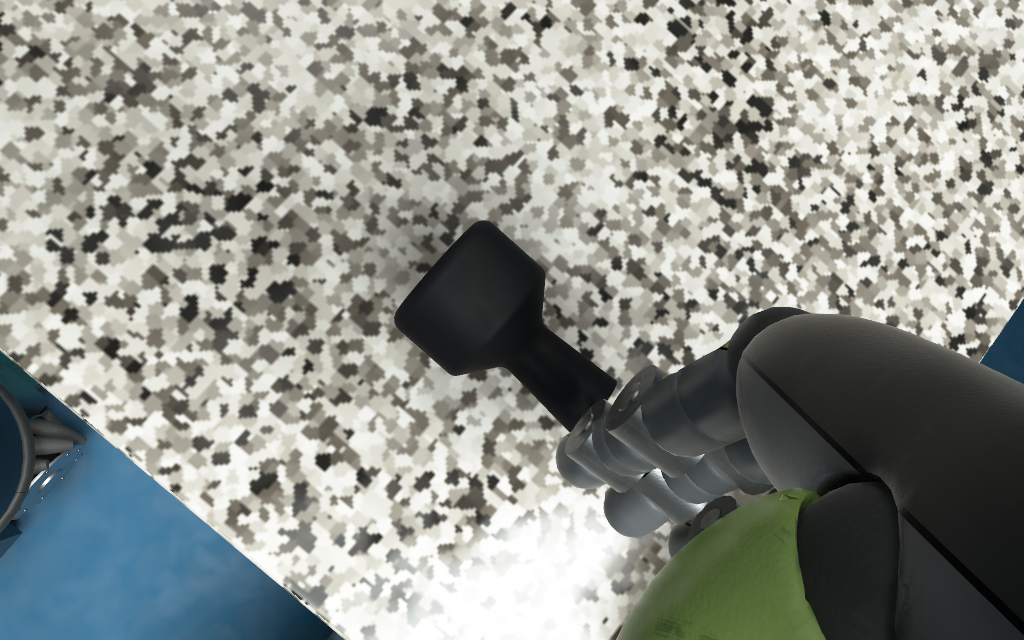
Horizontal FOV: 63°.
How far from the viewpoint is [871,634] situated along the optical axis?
78 millimetres

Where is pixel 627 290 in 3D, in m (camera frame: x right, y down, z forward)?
(0.041, -0.010, 0.293)

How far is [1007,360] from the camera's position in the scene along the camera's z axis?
1.32 metres

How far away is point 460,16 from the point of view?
0.962 feet

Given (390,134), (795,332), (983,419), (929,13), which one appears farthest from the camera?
(929,13)

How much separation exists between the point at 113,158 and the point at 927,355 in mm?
249

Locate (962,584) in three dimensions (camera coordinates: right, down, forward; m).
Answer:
(0.037, 0.022, 0.069)

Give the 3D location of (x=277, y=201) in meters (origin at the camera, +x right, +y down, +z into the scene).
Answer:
(-0.077, -0.039, 0.274)

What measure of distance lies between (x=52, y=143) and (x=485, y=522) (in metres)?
0.18

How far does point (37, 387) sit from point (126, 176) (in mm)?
917

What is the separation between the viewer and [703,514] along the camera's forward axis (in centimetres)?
20.0

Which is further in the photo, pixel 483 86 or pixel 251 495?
pixel 483 86

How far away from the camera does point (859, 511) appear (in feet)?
0.28

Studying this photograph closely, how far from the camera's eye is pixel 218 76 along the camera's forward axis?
0.28m

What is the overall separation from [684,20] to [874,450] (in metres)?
0.26

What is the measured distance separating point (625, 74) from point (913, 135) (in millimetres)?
117

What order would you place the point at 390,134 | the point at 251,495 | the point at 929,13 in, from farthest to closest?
1. the point at 929,13
2. the point at 390,134
3. the point at 251,495

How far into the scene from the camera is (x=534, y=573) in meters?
0.28

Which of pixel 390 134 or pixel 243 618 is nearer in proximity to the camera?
pixel 390 134

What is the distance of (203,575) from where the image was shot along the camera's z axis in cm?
106.7

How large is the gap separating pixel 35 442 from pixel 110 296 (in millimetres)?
817

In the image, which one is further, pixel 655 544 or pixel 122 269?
pixel 655 544

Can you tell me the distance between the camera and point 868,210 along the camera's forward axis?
314mm
